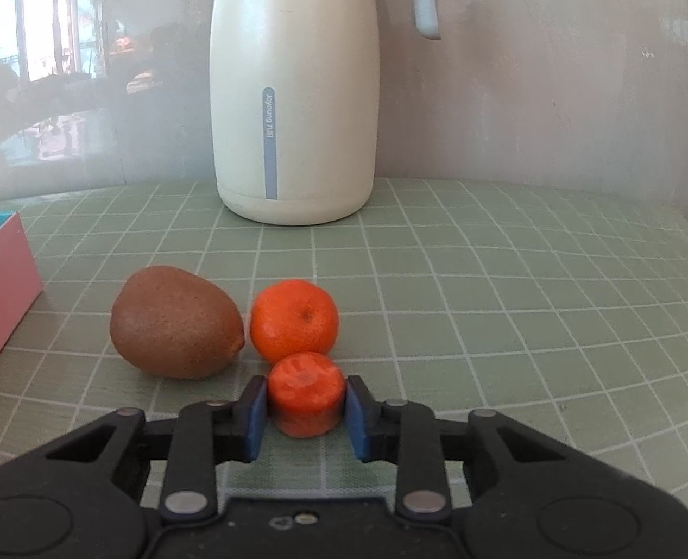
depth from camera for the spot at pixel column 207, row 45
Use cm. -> 32.5
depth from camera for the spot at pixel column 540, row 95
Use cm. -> 36.6
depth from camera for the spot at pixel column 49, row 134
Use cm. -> 34.7
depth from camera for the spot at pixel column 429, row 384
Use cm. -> 17.6
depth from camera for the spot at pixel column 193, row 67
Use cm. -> 33.6
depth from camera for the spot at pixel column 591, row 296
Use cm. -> 24.1
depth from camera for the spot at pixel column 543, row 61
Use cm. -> 34.5
